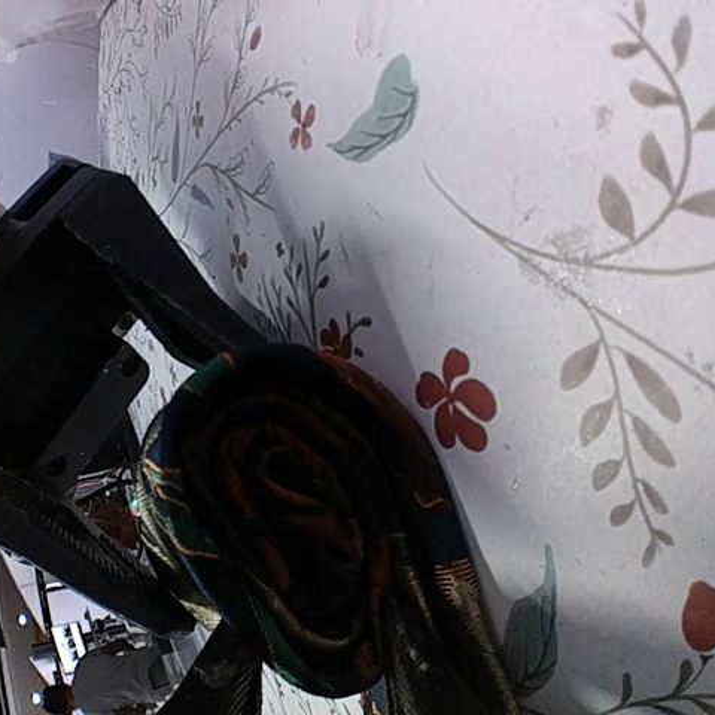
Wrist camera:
The gripper-frame move from the fingertips to the patterned cloth at (301, 499) is 0.4 cm left, 2.5 cm up and 0.7 cm forward.
